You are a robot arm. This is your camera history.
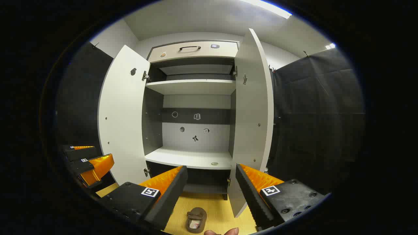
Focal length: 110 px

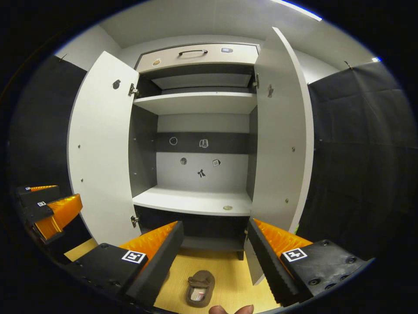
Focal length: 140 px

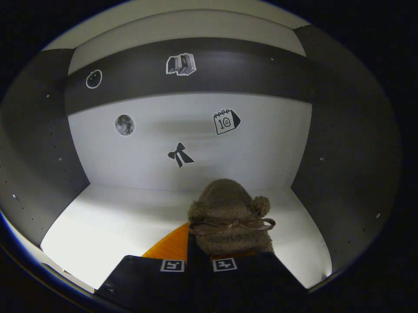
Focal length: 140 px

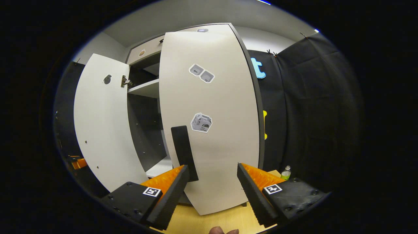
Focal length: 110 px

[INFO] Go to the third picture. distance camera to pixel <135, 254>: 12 centimetres
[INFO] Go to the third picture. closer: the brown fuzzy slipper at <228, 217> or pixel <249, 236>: pixel <249, 236>
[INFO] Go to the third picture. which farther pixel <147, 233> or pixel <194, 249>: pixel <147, 233>
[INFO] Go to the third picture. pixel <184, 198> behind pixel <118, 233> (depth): 10 centimetres
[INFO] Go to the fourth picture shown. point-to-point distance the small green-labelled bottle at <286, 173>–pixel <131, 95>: 99 centimetres
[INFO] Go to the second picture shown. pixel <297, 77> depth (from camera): 16 centimetres
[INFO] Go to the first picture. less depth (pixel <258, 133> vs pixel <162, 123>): pixel <258, 133>
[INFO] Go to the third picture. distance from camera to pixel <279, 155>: 24 centimetres
